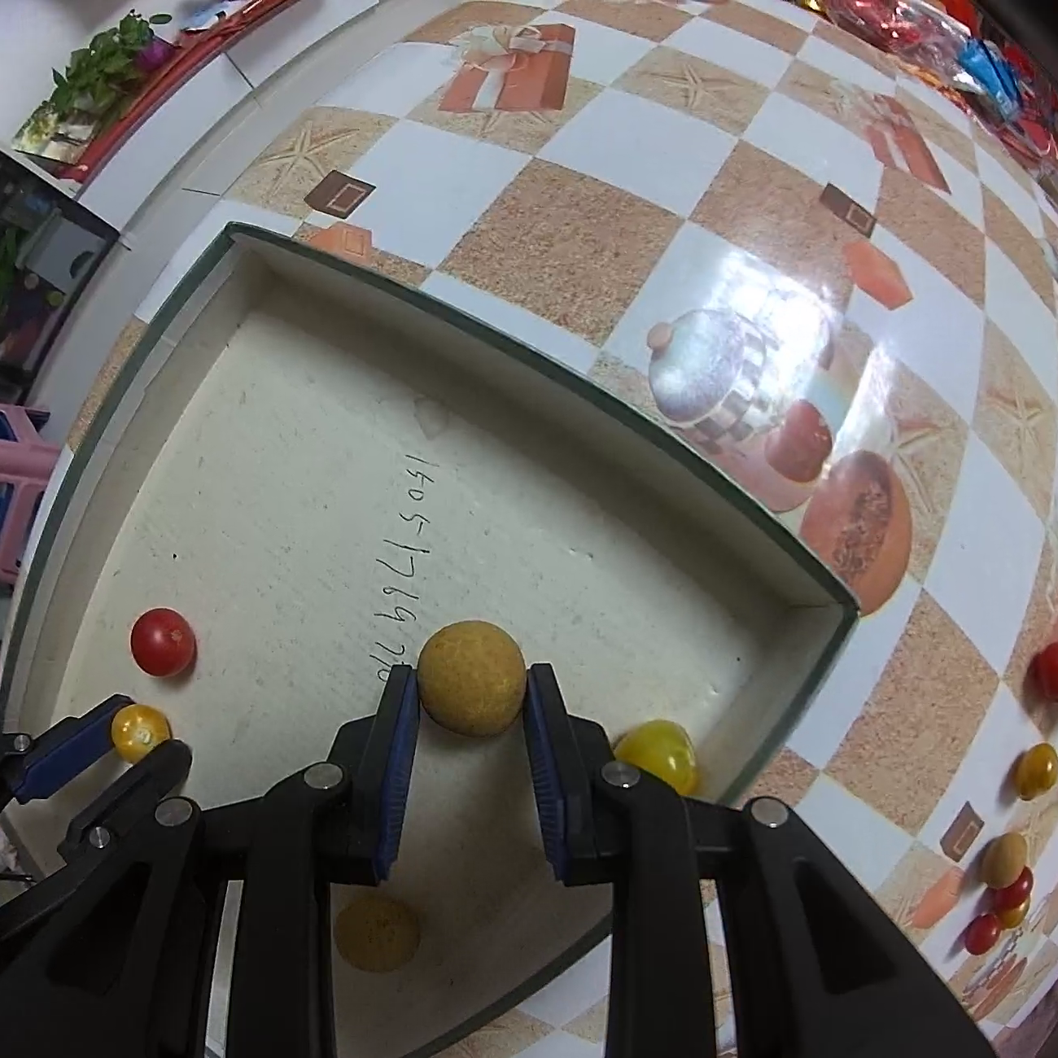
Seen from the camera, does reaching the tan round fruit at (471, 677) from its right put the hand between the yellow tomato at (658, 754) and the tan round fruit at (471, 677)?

yes

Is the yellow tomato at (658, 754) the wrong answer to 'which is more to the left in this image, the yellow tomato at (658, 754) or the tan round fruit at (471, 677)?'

yes

